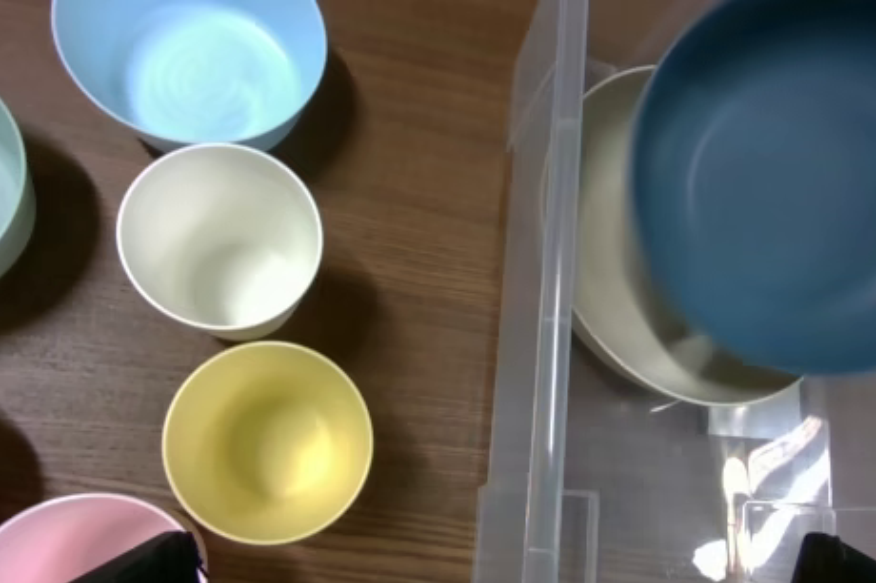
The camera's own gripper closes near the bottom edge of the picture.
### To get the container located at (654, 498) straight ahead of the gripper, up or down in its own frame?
down

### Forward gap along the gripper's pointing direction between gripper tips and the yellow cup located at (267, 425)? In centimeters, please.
18.8 centimeters

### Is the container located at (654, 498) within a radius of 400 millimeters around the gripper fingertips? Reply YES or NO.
YES

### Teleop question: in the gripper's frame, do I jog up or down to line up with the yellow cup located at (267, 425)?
down

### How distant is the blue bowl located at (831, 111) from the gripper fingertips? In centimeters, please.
32.5 centimeters

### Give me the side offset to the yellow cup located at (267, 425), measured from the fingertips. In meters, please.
left: 0.116 meters

